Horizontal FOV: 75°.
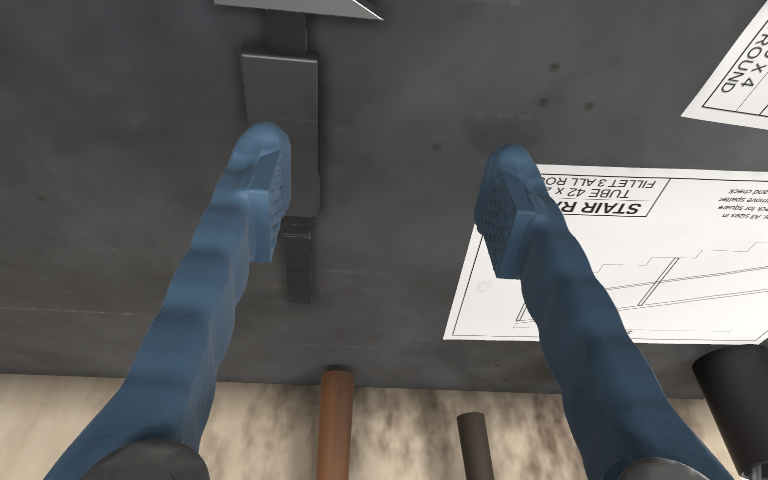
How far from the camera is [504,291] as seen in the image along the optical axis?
39.7 cm

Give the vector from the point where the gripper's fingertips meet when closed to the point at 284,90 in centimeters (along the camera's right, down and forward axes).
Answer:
(-5.0, -5.2, 7.1)

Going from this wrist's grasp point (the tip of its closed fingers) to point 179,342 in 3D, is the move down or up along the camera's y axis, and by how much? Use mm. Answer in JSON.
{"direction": "down", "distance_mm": 40}

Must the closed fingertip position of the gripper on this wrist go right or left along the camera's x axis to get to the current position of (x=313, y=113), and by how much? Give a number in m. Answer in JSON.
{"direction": "left", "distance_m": 0.037}

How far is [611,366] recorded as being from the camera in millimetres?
98

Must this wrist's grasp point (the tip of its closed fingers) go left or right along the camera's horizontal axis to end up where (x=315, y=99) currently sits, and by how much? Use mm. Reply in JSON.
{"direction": "left", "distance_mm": 35}

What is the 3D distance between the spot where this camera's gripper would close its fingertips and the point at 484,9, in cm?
10.7

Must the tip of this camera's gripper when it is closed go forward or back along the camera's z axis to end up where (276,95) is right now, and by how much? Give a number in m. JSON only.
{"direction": "forward", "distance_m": 0.073}

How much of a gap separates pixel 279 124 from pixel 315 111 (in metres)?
0.021

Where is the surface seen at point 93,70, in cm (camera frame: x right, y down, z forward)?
(-14.5, -8.4, 24.9)

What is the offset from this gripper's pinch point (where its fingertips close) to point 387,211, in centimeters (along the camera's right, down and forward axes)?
(0.1, 0.3, 15.2)

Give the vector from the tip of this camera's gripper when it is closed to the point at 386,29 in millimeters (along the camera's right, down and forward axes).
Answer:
(0, -77, 58)

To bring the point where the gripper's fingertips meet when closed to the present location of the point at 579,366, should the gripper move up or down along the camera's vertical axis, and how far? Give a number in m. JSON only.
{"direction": "down", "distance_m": 0.049}

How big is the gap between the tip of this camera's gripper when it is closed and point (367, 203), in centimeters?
14.6

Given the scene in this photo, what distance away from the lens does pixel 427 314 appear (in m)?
0.423

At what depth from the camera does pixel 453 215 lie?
0.330m

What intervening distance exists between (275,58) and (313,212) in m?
0.104

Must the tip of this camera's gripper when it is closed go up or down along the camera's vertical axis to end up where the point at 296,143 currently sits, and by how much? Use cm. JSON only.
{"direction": "up", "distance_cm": 3.1}

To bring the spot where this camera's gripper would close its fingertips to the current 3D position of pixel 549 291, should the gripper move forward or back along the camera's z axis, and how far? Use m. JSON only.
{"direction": "back", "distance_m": 0.049}

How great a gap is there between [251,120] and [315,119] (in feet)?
0.109
